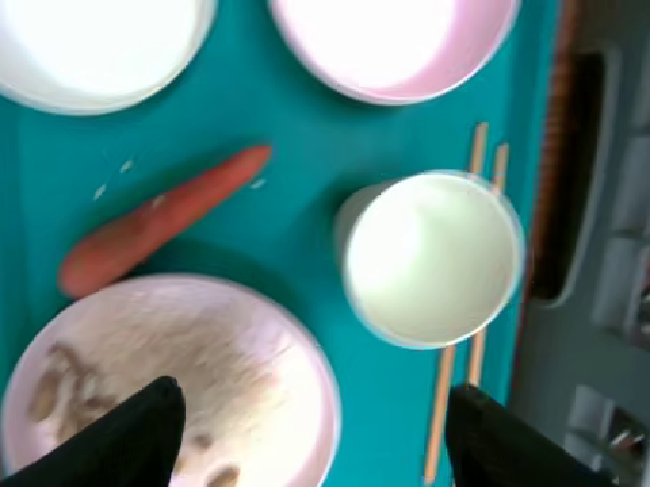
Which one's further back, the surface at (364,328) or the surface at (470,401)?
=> The surface at (364,328) sits farther back.
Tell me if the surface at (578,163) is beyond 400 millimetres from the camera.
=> no
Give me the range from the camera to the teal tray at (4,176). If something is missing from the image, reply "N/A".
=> I'd say 228 millimetres.
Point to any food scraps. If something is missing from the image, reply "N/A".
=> (60,392)
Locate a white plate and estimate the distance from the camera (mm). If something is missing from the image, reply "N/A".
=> (248,379), 258 millimetres
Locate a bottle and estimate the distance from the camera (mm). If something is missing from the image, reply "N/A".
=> N/A
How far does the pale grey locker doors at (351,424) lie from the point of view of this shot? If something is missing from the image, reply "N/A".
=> N/A
